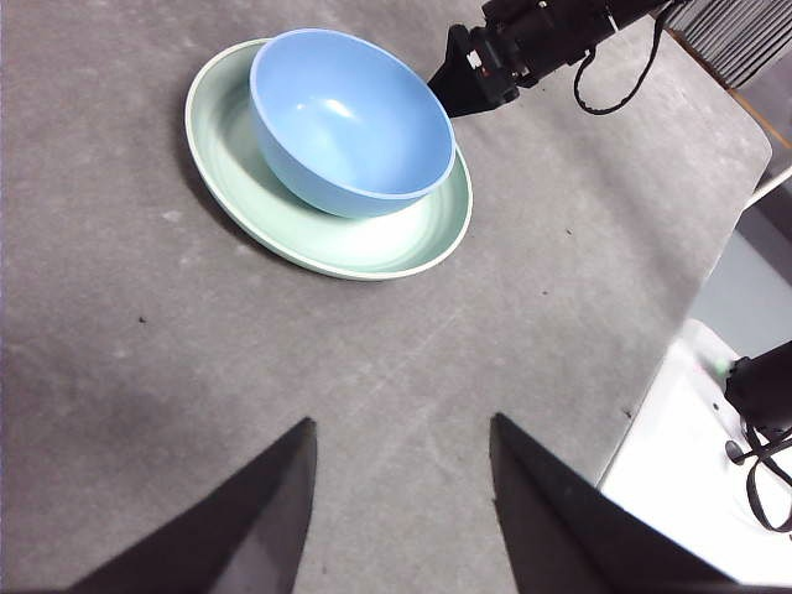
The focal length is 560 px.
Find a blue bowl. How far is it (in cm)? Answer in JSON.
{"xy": [355, 135], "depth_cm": 41.4}
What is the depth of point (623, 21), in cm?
36.7
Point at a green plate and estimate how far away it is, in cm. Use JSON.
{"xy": [400, 244], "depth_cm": 39.0}
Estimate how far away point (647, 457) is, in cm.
40.2
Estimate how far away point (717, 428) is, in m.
0.450
